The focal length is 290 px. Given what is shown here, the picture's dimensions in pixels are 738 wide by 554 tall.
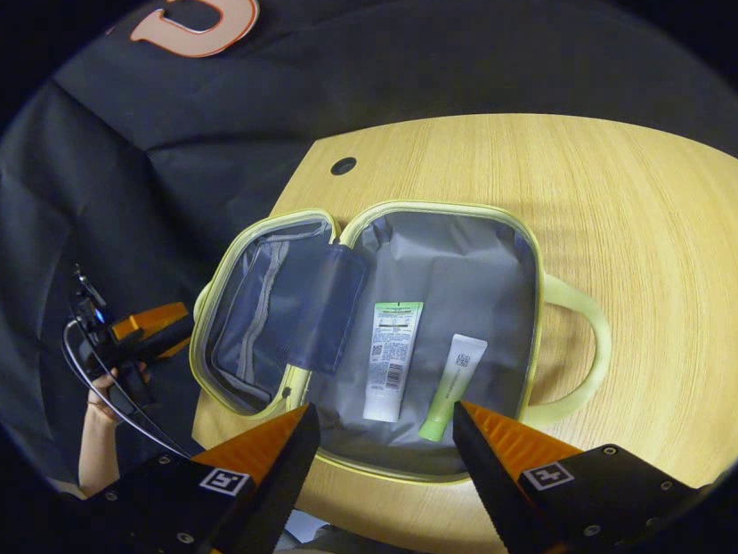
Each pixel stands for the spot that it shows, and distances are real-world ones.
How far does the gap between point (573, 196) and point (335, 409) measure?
1.423 ft

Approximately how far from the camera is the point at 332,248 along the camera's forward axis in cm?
33.2

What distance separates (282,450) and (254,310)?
0.32m

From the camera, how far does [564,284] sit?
0.23m

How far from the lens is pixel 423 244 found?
0.35m

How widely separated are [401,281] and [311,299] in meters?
0.11

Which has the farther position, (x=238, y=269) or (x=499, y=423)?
(x=238, y=269)

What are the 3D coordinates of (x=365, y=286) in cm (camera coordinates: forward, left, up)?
(35.6, 0.4, -1.3)

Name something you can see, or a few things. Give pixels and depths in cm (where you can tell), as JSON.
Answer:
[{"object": "squeeze tube", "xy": [392, 361], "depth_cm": 29.7}, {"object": "small yellow-green suitcase", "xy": [447, 207], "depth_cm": 29.3}, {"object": "wooden table", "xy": [652, 226]}, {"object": "green cap", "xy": [436, 426], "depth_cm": 24.3}]

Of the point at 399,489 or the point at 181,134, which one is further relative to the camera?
the point at 181,134

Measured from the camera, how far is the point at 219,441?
1.152ft

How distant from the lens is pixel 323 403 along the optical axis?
293 mm

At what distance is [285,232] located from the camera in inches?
15.68

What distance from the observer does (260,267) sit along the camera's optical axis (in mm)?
404

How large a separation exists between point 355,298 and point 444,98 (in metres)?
0.43

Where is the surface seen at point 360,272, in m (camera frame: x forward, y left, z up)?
(0.348, 0.011, 0.007)

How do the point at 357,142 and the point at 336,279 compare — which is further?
the point at 357,142

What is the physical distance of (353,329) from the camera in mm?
340
